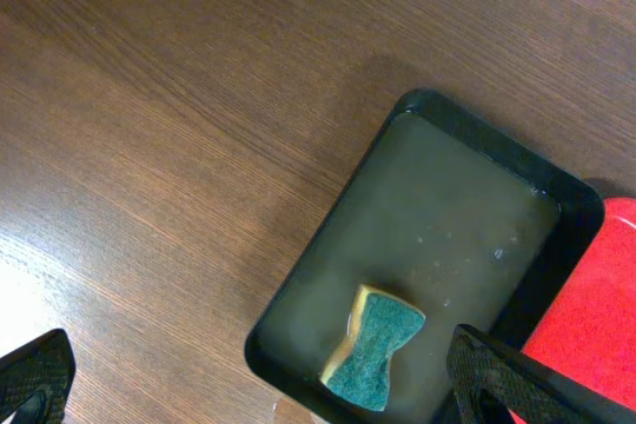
Give the horizontal offset in the image from the fingertips to the red tray at 605,318. Reply in plain English. Answer: The side-to-side move that centers the gripper on the red tray at 605,318 is 30.0 cm to the right.
Advance the TCP 30 cm along its approach direction: would it remain short of the yellow-and-green sponge at 375,351? (yes/no) Answer: no
What's the z-distance of the red tray at 605,318 from the camera? Reply in plain English. Answer: From where the picture was taken, the red tray at 605,318 is about 33.2 cm away.
My fingers vs the yellow-and-green sponge at 375,351: how far apart, left to right? Reply in plain English. Answer: Lining my fingers up with the yellow-and-green sponge at 375,351 takes a sideways move of 9.1 cm to the right.
